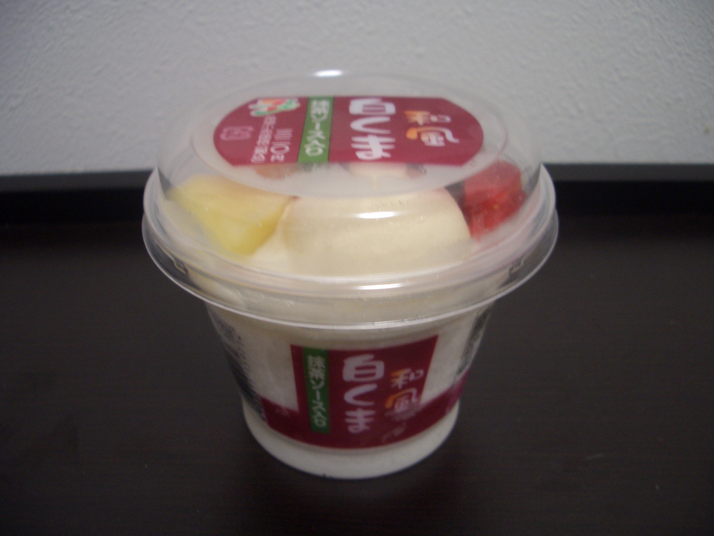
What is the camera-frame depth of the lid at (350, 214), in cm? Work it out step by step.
Edges: (144, 198), (554, 198)
True span parallel to the image plane ≈ 10.5 cm
Span in the image = 554 − 144 = 410 px
Focal length ≈ 720 px
Depth = focal length × true span / span in the image = 720 × 10.5 / 410 = 18.4 cm
